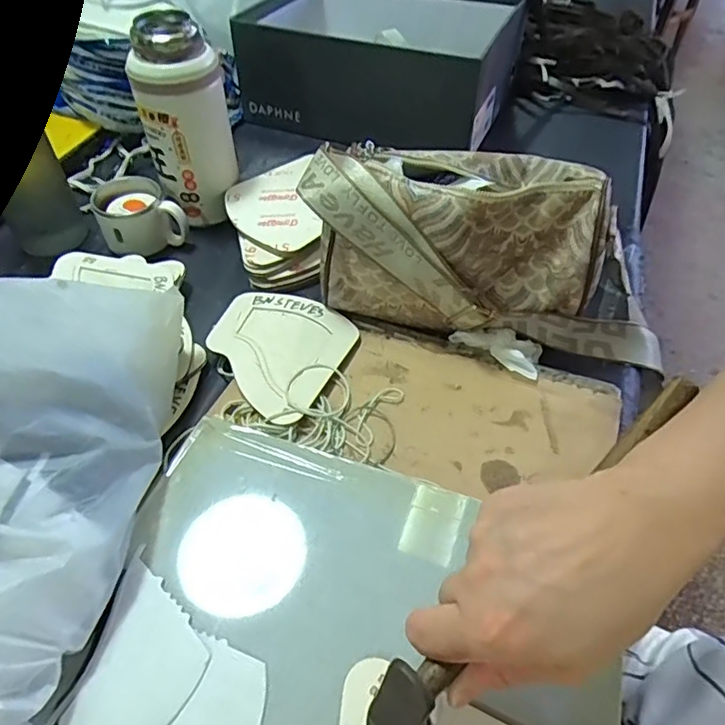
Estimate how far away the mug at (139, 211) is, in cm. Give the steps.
Edges: (93, 215), (186, 216)
True size ≈ 9.4 cm
Apparent size = √((186 − 93)² + (216 − 215)²) = 93 px
Focal length ≈ 560 px
Depth = focal length × true size / apparent size = 560 × 9.4 / 93 = 56.6 cm
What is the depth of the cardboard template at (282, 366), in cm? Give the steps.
Edges: (319, 302), (246, 402)
True size ≈ 10.1 cm
Apparent size = √((319 − 246)² + (402 − 302)²) = 124 px
Depth = focal length × true size / apparent size = 560 × 10.1 / 124 = 45.6 cm
